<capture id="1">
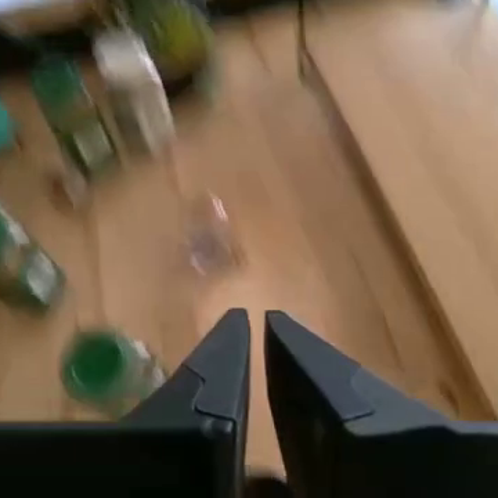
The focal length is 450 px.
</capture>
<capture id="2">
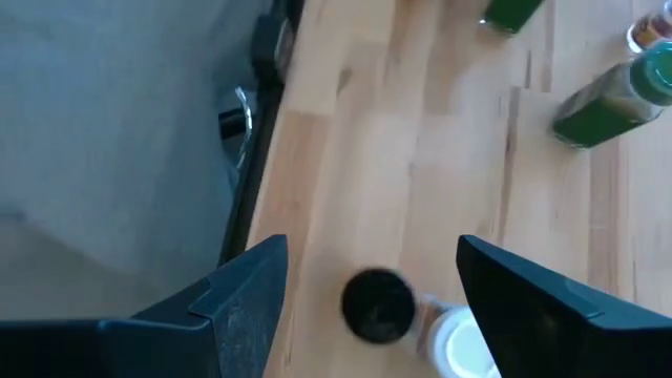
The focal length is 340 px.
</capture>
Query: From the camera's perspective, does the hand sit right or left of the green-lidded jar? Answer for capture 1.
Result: Right
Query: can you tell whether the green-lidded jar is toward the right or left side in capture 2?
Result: Right
